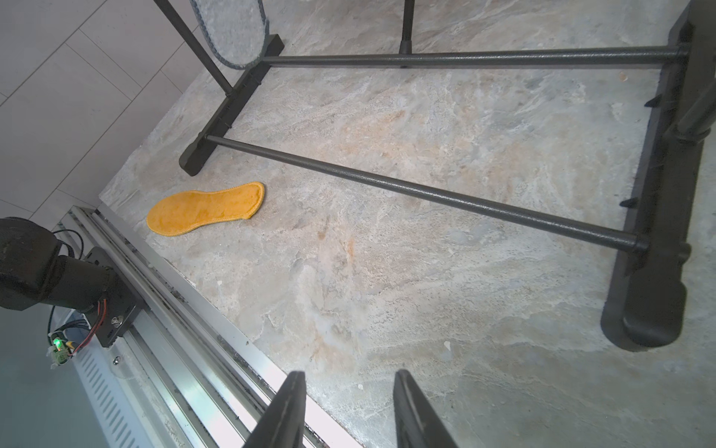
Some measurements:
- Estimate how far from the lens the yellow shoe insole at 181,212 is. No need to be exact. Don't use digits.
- Forty centimetres.
